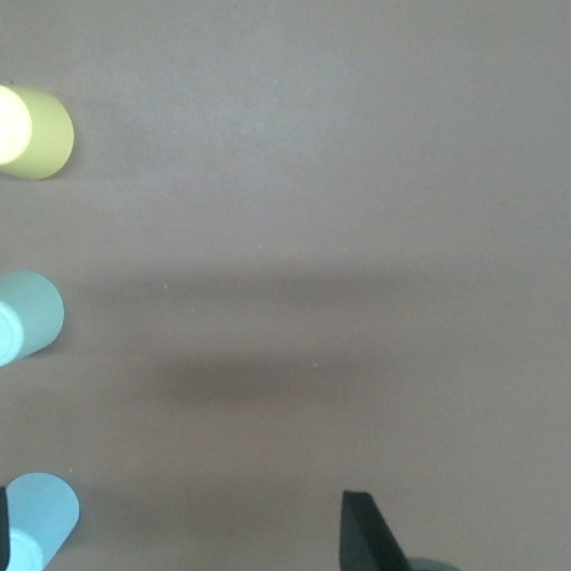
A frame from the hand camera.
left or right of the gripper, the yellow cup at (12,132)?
Left
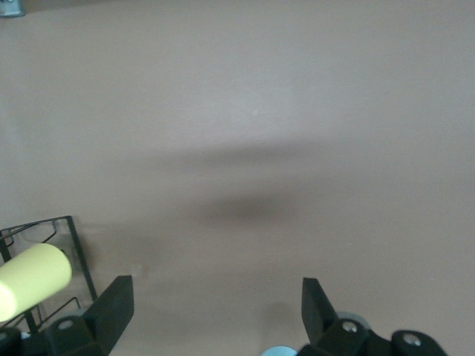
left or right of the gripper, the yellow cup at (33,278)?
Left
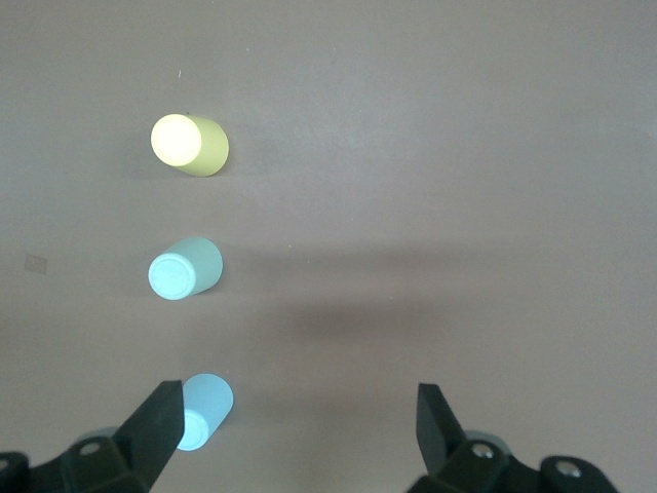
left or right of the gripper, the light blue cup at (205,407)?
Left
